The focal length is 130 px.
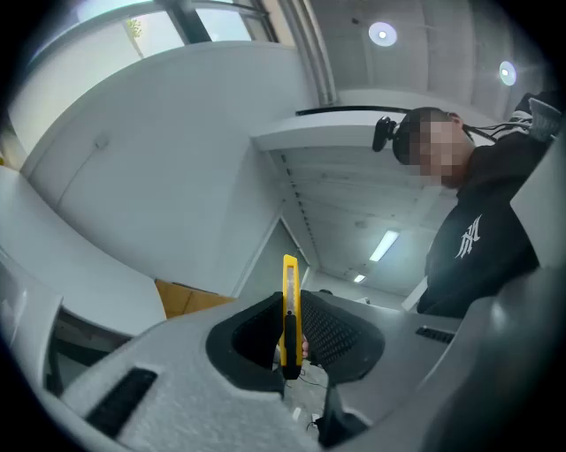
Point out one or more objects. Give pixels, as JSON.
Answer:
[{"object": "yellow utility knife", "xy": [291, 300]}]

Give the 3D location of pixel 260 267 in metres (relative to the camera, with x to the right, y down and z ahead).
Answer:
(-0.488, 0.814, 2.540)

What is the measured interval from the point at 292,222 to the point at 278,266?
1.143m

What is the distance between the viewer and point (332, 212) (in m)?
2.374

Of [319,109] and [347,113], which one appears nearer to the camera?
[347,113]

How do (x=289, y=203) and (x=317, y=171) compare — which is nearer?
(x=317, y=171)

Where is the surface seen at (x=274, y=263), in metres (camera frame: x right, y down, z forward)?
(-0.240, 0.856, 2.952)

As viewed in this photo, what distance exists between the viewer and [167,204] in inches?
34.09

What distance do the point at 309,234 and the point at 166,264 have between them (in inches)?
118.32

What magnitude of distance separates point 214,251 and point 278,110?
2131 millimetres

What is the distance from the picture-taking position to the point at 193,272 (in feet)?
3.817

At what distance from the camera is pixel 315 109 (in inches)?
74.78

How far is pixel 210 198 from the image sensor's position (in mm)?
1194

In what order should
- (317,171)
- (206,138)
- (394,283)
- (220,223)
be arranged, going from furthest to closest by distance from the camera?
(394,283) > (317,171) > (220,223) > (206,138)

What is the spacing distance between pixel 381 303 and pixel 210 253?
18.641 ft

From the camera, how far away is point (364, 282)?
4.412m

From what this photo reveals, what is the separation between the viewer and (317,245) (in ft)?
12.316

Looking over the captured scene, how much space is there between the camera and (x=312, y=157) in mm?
1666
